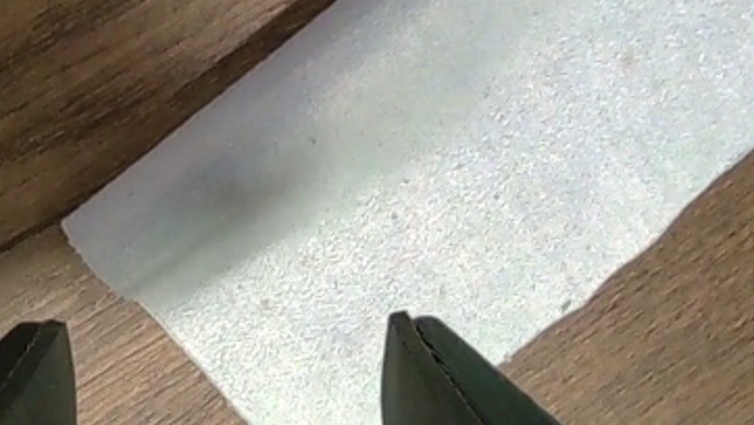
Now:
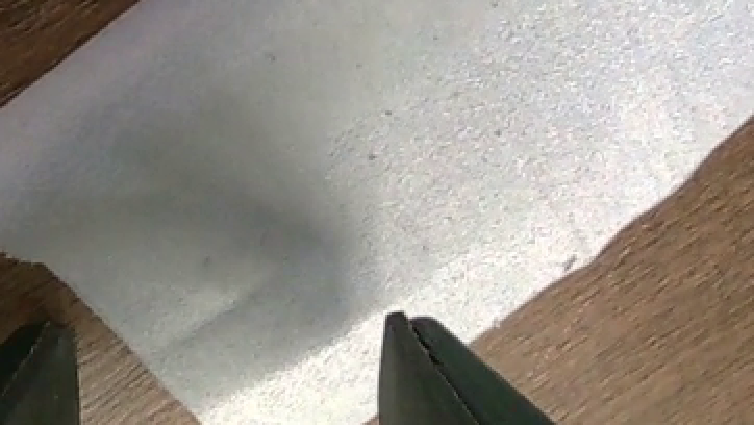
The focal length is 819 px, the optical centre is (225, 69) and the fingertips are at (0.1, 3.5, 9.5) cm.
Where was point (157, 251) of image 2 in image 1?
[227, 294]
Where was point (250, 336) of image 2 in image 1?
[302, 365]
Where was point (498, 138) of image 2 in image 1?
[497, 201]
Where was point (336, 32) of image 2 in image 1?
[361, 120]
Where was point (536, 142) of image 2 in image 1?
[529, 203]
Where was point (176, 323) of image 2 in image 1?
[242, 354]
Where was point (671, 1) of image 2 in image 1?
[633, 87]
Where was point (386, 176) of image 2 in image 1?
[407, 232]
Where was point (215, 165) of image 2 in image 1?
[272, 225]
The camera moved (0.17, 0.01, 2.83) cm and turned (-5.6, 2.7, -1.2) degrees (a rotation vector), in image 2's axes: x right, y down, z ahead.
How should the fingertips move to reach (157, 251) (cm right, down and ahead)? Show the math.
In image 1: (227, 294)
Lens distortion: small
With the camera's turn undone = (227, 294) rotated by (5.6, -2.7, 1.2) degrees = (185, 210)
Shift in y = 210 - 251 = -41 px
Pixels from centre = 210 - 69 = 141 px
Depth = (focal length × move down - pixels from centre × move ahead) / shift = (819 × 0.01 - 141 × 2.83) / (-41) = (8.19 - 399.03) / (-41) = -390.84 / (-41) = 9.5 cm
Right of the camera = (x - centre x) × depth / focal length = (157 - 225) × 9.5 / 819 = -0.8 cm
Down from the camera = (y - centre y) × depth / focal length = (251 - 69) × 9.5 / 819 = 2.1 cm
From the fingertips = (right, down, depth) - fingertips = (-0.8, 2.1, 9.5) - (0.1, 3.5, 9.5) = (-0.9, -1.4, 0.0) cm
Between the fingers? maybe
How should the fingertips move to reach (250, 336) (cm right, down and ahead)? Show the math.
In image 1: (302, 365)
Lens distortion: small
With the camera's turn undone = (302, 365) rotated by (5.6, -2.7, 1.2) degrees = (256, 278)
Shift in y = 278 - 336 = -58 px
Pixels from centre = 278 - 69 = 209 px
Depth = (focal length × move down - pixels from centre × move ahead) / shift = (819 × 0.01 - 209 × 2.83) / (-58) = (8.19 - 591.47) / (-58) = -583.28 / (-58) = 10.1 cm
Right of the camera = (x - centre x) × depth / focal length = (250 - 225) × 10.1 / 819 = 0.3 cm
Down from the camera = (y - centre y) × depth / focal length = (336 - 69) × 10.1 / 819 = 3.3 cm
From the fingertips = (right, down, depth) - fingertips = (0.3, 3.3, 10.1) - (0.1, 3.5, 9.5) = (0.2, -0.2, 0.6) cm
Between the fingers? maybe
